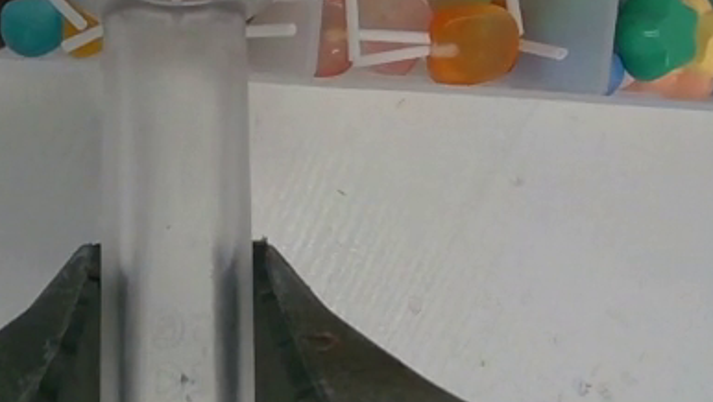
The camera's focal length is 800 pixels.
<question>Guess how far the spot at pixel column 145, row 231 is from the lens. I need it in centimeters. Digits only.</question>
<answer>13</answer>
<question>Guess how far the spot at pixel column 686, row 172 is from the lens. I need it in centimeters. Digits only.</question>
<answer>28</answer>
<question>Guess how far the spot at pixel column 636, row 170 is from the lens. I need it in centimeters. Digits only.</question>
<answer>27</answer>
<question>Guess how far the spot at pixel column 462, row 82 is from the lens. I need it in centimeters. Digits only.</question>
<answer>20</answer>
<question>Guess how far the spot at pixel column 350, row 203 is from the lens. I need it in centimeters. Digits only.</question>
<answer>23</answer>
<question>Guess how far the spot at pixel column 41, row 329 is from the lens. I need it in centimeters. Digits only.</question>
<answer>9</answer>
